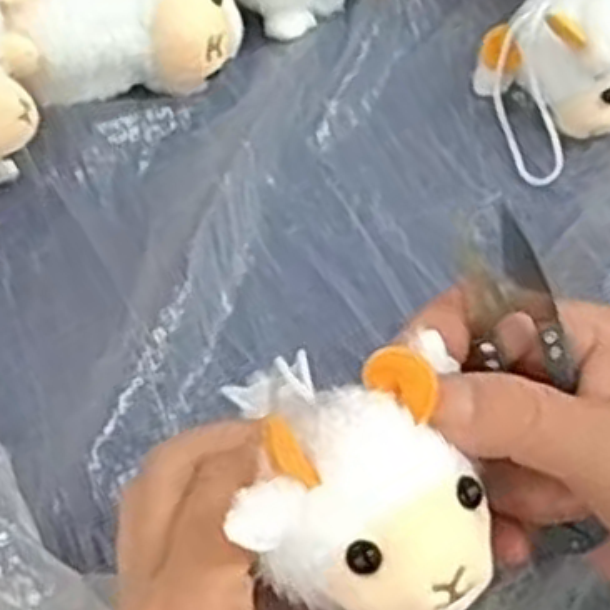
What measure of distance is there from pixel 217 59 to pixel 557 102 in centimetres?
13.4

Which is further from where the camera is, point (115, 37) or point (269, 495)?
point (115, 37)

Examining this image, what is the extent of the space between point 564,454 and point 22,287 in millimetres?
226

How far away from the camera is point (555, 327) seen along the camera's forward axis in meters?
0.284

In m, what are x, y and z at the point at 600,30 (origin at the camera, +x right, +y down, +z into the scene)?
(0.109, -0.101, 0.402)

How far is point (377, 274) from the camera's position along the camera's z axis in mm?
411

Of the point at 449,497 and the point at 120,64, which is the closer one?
the point at 449,497

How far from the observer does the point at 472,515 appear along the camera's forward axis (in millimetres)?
260

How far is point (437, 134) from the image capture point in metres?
0.444

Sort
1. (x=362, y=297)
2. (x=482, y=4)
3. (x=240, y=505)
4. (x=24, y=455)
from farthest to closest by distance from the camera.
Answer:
(x=482, y=4)
(x=362, y=297)
(x=24, y=455)
(x=240, y=505)

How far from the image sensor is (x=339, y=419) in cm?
26.2

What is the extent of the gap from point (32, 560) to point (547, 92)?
255 millimetres

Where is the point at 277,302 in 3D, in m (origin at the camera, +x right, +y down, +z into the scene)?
(-0.010, -0.001, 0.408)

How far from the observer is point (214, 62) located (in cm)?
42.8

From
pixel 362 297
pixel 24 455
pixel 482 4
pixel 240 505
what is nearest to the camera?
pixel 240 505

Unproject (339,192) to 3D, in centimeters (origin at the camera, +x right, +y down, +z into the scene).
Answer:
(1.3, -4.4, 43.0)

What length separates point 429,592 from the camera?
0.817ft

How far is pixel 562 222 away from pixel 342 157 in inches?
3.52

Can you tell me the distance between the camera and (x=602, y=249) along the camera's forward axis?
1.262 feet

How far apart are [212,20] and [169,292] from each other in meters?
0.115

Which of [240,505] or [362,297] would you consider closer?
[240,505]

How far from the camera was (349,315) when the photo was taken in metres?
0.404

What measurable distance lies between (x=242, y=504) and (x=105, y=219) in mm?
205
